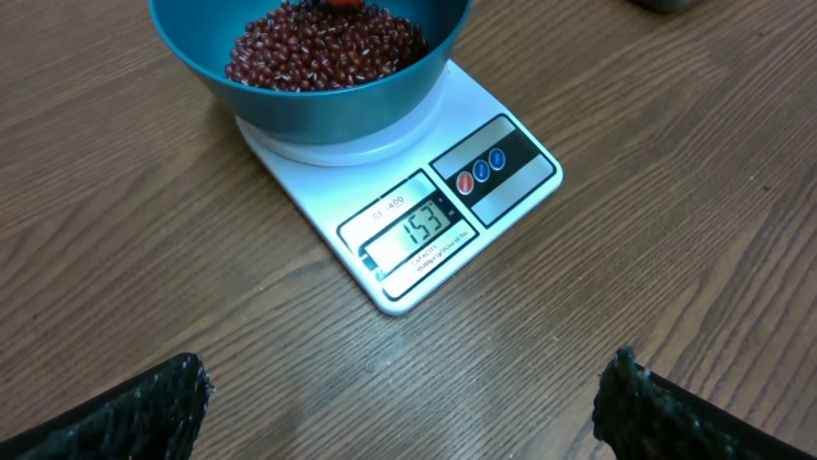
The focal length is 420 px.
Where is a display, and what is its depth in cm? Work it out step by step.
Pixel: (424, 222)
Edges: (374, 260), (439, 211)
Size in pixels = √((439 - 374)² + (260 - 211)²) = 81 px
Physical size ≈ 5.0 cm
Distance = focal length × physical size / size in pixels = 420 × 5.0 / 81 = 25.9 cm
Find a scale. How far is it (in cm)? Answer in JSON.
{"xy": [410, 196], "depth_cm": 25.4}
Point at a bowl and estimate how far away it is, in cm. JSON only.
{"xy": [322, 116], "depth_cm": 19.8}
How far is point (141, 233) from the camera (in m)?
0.261
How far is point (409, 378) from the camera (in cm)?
22.9
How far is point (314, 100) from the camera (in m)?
0.183
